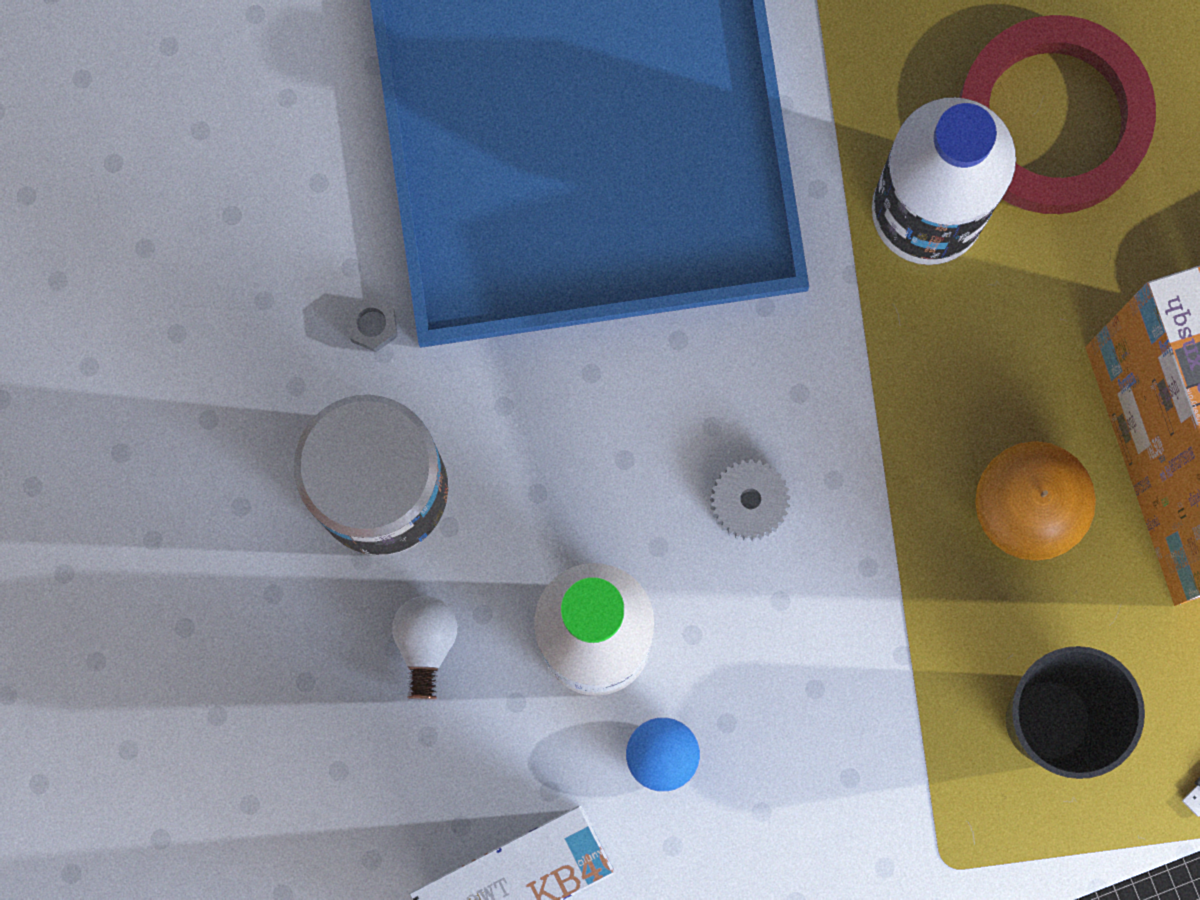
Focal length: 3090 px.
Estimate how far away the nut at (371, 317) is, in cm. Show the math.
Actual span ≈ 3.1 cm
Opposite edges: (369, 296), (375, 351)
Apparent span = √((375 − 369)² + (351 − 296)²) = 55 px
Distance = focal length × actual span ÷ apparent span = 3090 × 3.1 ÷ 55 = 174.2 cm
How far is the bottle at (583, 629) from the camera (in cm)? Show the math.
Actual span ≈ 5.9 cm
Opposite edges: (535, 629), (653, 629)
Apparent span = 653 − 535 = 118 px
Distance = focal length × actual span ÷ apparent span = 3090 × 5.9 ÷ 118 = 154.5 cm
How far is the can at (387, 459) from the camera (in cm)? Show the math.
Actual span ≈ 7.2 cm
Opposite edges: (321, 522), (424, 426)
Apparent span = √((424 − 321)² + (522 − 426)²) = 141 px
Distance = focal length × actual span ÷ apparent span = 3090 × 7.2 ÷ 141 = 157.8 cm
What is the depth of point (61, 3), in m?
1.726
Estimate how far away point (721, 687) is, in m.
1.676
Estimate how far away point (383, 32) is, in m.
1.707
